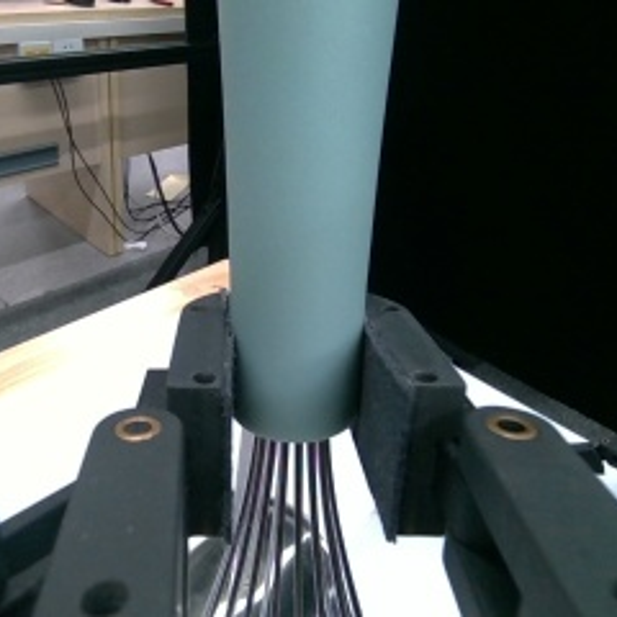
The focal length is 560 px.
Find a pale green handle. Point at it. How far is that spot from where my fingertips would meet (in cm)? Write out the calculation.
Where the fingertips would meet: pixel (279, 345), depth ≈ 11.4 cm
Pale green handle: pixel (304, 47), depth ≈ 7.1 cm
Forward = object depth - fingertip depth = 7.1 - 11.4 = -4.3 cm
Right of the fingertips ≈ 0.0 cm
Down from the fingertips ≈ -4.1 cm
Straight-line distance = √(forward² + right² + down²) = √((-4.3)² + 0.0² + (-4.1)²) = 5.9 cm
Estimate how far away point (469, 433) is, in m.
0.069
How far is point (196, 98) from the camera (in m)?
1.340
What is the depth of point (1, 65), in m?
0.999
